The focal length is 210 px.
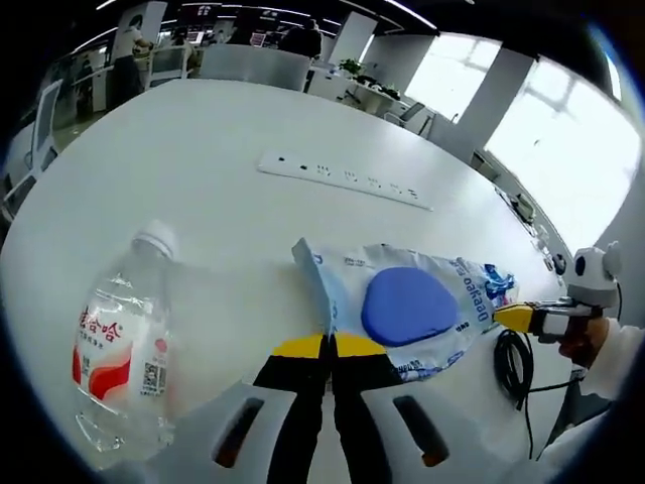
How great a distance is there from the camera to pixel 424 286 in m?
0.184

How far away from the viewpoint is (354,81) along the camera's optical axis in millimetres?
2393

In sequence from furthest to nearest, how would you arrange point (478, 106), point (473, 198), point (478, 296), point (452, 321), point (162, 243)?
point (478, 106) → point (473, 198) → point (478, 296) → point (452, 321) → point (162, 243)

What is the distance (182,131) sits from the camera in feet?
0.820

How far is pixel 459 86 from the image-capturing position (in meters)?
2.143

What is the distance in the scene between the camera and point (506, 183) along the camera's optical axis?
1.657 m

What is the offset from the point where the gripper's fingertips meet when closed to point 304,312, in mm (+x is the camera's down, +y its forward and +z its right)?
(3, 27, -15)

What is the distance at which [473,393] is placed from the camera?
139 mm

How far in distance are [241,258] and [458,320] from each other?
8.23 inches

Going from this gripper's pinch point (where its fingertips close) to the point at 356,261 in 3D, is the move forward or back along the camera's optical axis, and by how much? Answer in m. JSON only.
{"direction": "forward", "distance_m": 0.059}

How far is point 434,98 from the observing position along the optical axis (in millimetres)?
2651

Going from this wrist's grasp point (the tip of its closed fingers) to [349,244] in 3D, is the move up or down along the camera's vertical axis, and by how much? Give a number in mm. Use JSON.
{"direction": "up", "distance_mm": 46}

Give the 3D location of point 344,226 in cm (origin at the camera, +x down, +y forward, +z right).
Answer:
(-1.5, 23.0, 1.6)

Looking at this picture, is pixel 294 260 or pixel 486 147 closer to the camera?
pixel 294 260

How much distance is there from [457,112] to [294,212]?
335.5cm

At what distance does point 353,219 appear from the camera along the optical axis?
0.244m

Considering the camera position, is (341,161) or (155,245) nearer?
(155,245)

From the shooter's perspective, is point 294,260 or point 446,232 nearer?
point 294,260

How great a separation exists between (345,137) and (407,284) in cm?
35.9

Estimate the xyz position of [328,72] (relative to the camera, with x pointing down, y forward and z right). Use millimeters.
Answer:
(-2274, 2235, -12)

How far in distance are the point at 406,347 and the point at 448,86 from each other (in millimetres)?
3827

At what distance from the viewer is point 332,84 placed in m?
2.282

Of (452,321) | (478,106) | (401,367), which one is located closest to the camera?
(401,367)

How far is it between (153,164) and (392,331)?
0.316 metres

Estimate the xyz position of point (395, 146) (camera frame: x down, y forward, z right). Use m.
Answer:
(-0.257, 0.530, 0.184)

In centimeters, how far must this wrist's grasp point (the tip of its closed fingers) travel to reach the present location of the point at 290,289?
4.6

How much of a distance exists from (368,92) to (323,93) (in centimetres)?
119.3
